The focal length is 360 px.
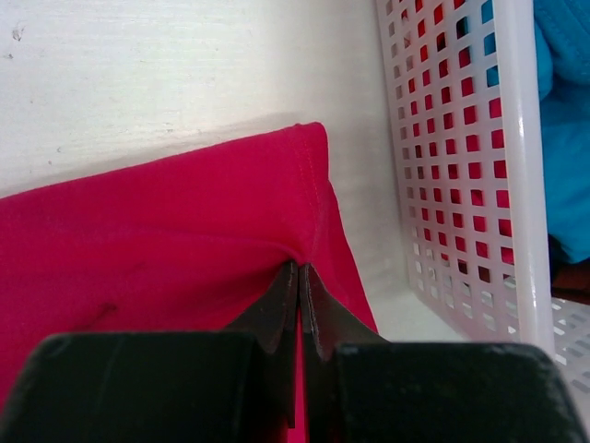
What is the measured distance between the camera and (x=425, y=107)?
0.164m

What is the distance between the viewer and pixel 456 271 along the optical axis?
16.3 cm

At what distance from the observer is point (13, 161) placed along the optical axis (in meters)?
0.140

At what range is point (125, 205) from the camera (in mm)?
147

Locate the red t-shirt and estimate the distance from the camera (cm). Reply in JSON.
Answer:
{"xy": [166, 221], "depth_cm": 15.3}

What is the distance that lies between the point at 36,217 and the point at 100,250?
0.082 feet

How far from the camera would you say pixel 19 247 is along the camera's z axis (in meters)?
0.134

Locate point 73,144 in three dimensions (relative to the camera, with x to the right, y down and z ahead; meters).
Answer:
(-0.094, -0.034, 0.148)

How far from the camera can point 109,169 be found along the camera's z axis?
0.154 m

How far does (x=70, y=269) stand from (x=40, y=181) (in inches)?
1.48

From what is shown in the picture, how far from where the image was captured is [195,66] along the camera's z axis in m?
0.165

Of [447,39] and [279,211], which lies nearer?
[447,39]

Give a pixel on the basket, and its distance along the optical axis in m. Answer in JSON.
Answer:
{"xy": [452, 166], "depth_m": 0.154}

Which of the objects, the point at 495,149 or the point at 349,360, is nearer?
the point at 349,360

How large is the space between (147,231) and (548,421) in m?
0.148

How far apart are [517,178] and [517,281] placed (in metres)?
0.033

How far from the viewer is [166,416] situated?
0.029 metres

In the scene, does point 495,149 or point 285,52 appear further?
point 285,52

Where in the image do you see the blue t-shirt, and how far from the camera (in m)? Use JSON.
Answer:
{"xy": [562, 120], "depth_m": 0.166}

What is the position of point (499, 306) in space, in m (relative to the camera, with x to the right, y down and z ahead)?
(0.075, 0.030, 0.137)
